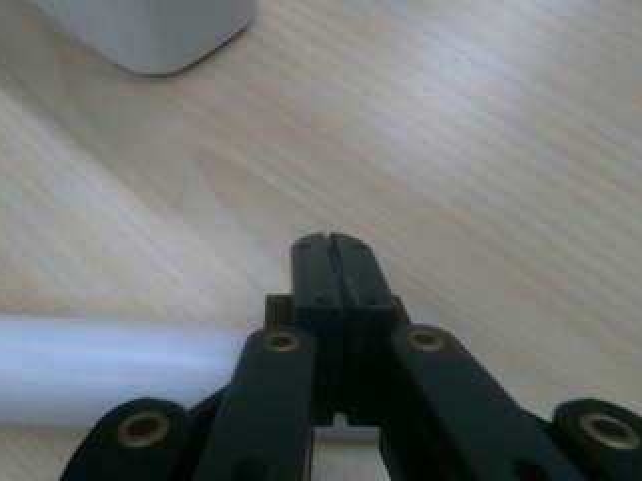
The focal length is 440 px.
Out of the surface at (45,431) and the surface at (532,23), which is closer in? Tell me briefly.
Answer: Should be the surface at (45,431).
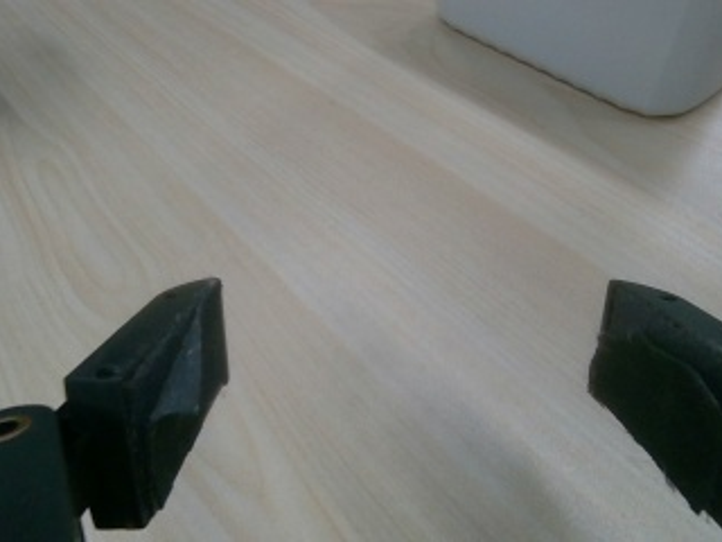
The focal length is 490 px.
Out of the surface at (483,129) and the surface at (317,258), which is closer in? Tell me briefly.
Answer: Should be the surface at (317,258).
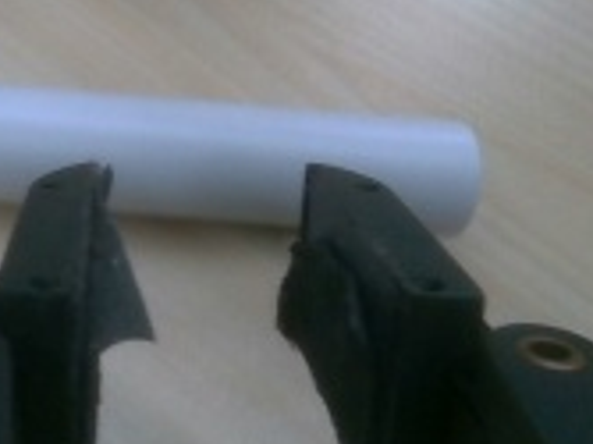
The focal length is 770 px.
Out of the surface at (491,94) and the surface at (214,133), which is closer in? Tell me briefly.
Answer: Should be the surface at (214,133).
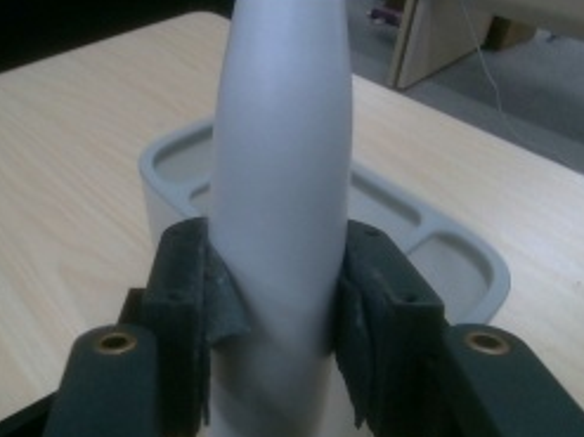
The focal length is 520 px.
Out of the surface at (365,105) and the surface at (497,291), which is closer in? Tell me briefly.
Answer: Should be the surface at (497,291).
